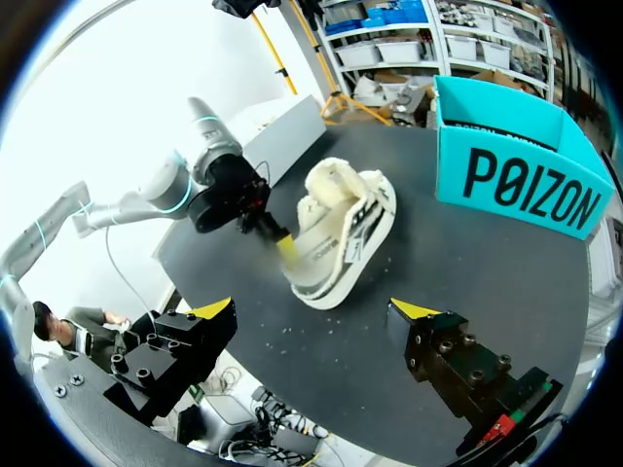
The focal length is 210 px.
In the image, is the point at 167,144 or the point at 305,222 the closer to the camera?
the point at 305,222

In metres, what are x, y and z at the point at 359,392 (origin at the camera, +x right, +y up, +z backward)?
(0.062, -0.214, -0.205)

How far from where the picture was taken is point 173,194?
284 millimetres

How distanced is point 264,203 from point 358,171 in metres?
0.26

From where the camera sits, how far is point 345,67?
5.753 ft

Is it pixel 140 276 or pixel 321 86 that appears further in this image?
pixel 321 86

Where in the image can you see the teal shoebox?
(526, 185)

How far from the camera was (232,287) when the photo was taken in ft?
1.28

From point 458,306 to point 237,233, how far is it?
18.80 inches

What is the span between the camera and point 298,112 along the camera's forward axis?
0.51 m

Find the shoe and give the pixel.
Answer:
(342, 224)

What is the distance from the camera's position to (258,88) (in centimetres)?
157.5

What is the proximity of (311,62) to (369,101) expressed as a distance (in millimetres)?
850

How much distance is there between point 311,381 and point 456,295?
0.24 meters

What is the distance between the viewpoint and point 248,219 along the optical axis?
272 mm

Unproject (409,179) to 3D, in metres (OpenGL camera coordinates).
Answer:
(0.195, 0.105, -0.377)

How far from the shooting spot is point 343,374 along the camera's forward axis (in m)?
0.23

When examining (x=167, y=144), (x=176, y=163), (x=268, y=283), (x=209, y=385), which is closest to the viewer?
(x=176, y=163)

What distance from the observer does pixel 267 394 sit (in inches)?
28.19
